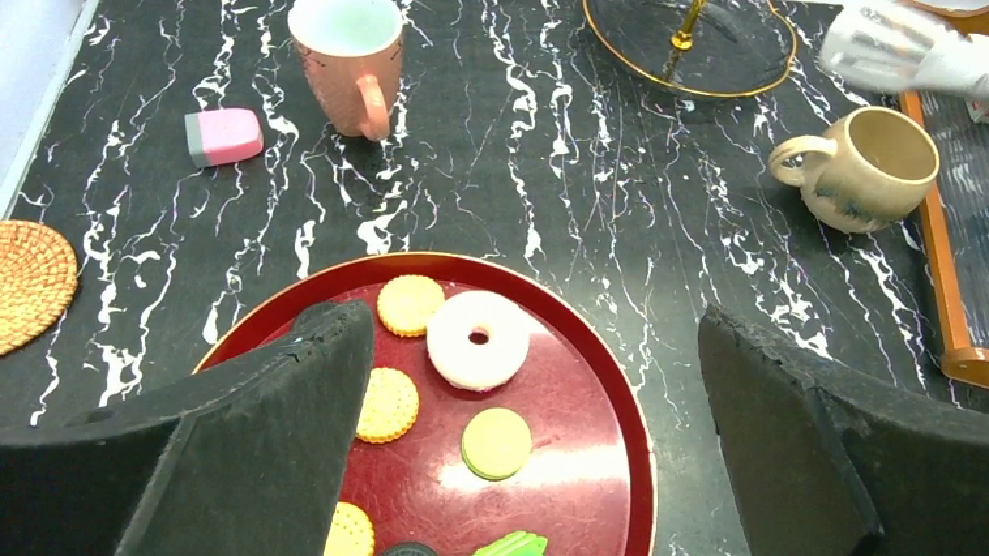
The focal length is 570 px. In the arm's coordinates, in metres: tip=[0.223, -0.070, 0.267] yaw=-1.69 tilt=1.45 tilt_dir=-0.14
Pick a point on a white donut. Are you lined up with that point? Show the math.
White donut: at (478, 333)
Where the gripper would land if it went straight down: (469, 484)
Error right in the picture ≈ -0.001 m
Error up in the picture ≈ 0.097 m
Picture right, in the arm's axes = (cos(yaw), sin(yaw)) = (cos(-1.69), sin(-1.69)) = (-0.119, -0.993)
Picture up, in the arm's axes = (-sin(yaw), cos(yaw)) = (0.993, -0.119)
Move = error right × picture right + error up × picture up = -0.001 × (-0.119, -0.993) + 0.097 × (0.993, -0.119) = (0.096, -0.011) m
Target = tip + move = (0.223, -0.070) + (0.096, -0.011) = (0.319, -0.081) m
Length of the move = √(0.096² + (-0.011)²) = 0.097 m
Lined up (within 0.02 m)? 0.097 ≥ 0.02, so no
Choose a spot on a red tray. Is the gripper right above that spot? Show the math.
Red tray: at (578, 497)
Where the gripper would land if it went straight down: (469, 484)
Error right in the picture ≈ 0.071 m
Error up in the picture ≈ -0.006 m
Picture right, in the arm's axes = (cos(yaw), sin(yaw)) = (cos(-1.69), sin(-1.69)) = (-0.119, -0.993)
Picture up, in the arm's axes = (-sin(yaw), cos(yaw)) = (0.993, -0.119)
Move = error right × picture right + error up × picture up = 0.071 × (-0.119, -0.993) + (-0.006) × (0.993, -0.119) = (-0.014, -0.070) m
Target = tip + move = (0.223, -0.070) + (-0.014, -0.070) = (0.209, -0.140) m
Length of the move = √((-0.014)² + (-0.070)²) = 0.071 m
Lined up (within 0.02 m)? 0.071 ≥ 0.02, so no
